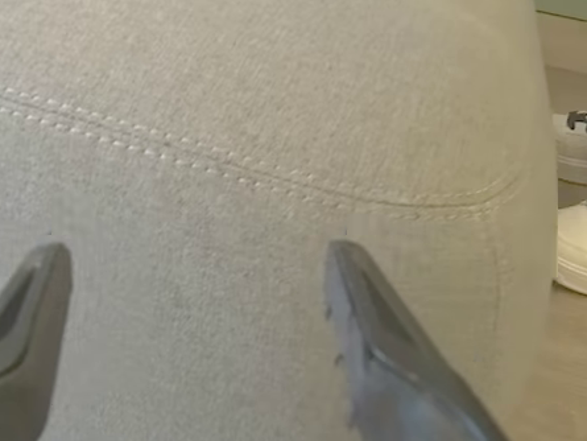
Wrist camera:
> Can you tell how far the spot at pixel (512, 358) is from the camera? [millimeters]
The camera is 306 mm from the spot at pixel (512, 358).
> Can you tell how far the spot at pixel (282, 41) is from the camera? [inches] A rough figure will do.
About 12 in.
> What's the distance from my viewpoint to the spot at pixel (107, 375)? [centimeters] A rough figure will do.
31 cm or so.
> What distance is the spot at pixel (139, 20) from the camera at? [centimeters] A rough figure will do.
Its depth is about 29 cm.
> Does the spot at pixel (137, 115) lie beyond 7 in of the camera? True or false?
True
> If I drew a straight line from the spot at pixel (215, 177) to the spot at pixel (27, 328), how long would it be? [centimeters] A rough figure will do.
They're about 18 cm apart.
